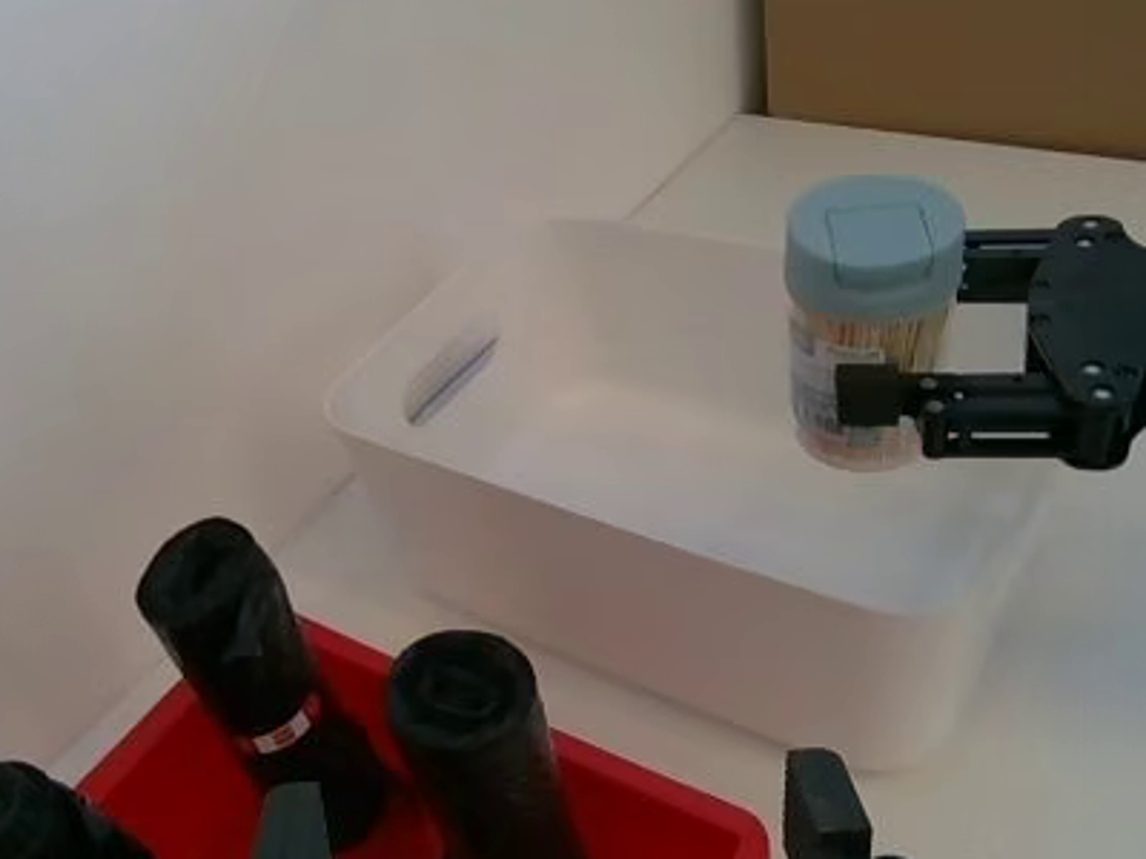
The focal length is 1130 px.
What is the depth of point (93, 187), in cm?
47.7
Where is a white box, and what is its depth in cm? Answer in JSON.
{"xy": [571, 442], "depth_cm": 63.9}
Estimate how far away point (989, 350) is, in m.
0.510
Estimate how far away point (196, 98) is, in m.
0.507
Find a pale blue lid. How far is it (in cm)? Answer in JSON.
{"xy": [878, 241], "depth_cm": 32.2}
